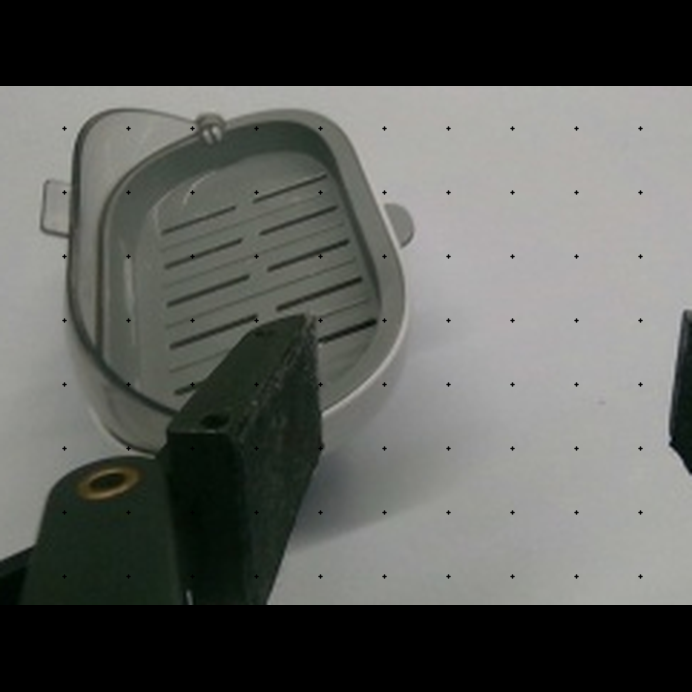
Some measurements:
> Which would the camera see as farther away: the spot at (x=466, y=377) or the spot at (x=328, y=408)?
The spot at (x=466, y=377).
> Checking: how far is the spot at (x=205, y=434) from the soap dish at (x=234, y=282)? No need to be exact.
126 mm.
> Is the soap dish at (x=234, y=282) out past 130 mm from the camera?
Yes.
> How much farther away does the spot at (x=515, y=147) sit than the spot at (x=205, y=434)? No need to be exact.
226 mm.
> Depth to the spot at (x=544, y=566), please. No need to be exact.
173 mm.
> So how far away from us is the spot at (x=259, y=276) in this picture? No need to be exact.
192 mm.
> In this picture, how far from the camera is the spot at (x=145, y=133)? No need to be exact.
212 mm.
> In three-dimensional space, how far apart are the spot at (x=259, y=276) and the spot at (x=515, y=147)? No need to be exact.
171 mm.
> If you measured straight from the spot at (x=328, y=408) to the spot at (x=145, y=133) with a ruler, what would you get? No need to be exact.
125 mm.
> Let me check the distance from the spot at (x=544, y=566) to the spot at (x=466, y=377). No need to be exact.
67 mm.
